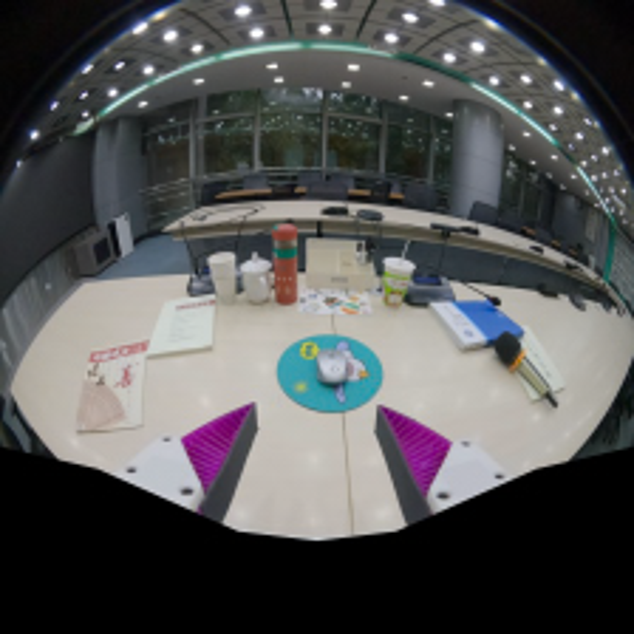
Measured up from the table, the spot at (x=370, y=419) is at 0.0 centimetres.
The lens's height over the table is 38.3 centimetres.
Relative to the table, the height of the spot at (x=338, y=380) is 2.2 centimetres.
